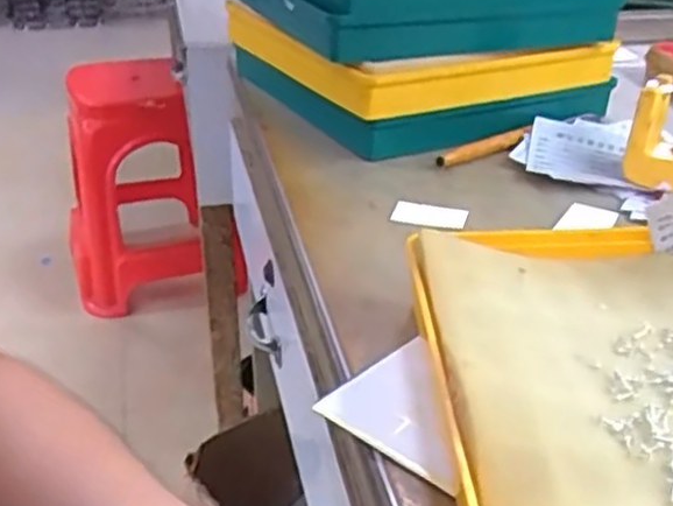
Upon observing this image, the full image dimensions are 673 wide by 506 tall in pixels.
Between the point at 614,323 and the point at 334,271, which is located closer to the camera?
the point at 614,323

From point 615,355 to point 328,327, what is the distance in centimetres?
15.5

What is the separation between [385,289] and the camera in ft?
1.517

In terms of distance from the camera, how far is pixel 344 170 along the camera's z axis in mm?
633

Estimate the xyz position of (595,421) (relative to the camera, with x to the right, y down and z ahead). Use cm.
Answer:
(10.7, 6.9, 31.8)

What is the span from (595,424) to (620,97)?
0.564m

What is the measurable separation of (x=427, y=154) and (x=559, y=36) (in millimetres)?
149

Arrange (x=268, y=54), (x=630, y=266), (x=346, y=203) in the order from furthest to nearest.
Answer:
1. (x=268, y=54)
2. (x=346, y=203)
3. (x=630, y=266)

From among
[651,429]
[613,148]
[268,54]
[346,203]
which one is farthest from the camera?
[268,54]

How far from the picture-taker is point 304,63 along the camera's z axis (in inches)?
26.86

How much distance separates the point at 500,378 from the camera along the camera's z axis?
32.9 centimetres

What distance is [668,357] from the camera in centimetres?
36.4

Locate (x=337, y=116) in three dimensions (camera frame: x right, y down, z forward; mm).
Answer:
(1, -111, 663)

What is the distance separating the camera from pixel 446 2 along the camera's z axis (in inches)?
24.51

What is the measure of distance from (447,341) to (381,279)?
0.133 meters

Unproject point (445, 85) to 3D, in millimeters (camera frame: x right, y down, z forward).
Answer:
(86, -131, 636)

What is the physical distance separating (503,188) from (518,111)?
0.405ft

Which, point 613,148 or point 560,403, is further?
point 613,148

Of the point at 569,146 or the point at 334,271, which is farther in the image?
the point at 569,146

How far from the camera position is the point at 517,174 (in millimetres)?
620

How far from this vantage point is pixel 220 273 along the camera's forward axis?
1.047 metres

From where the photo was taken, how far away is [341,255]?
510 mm

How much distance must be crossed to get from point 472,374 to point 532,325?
0.201 feet
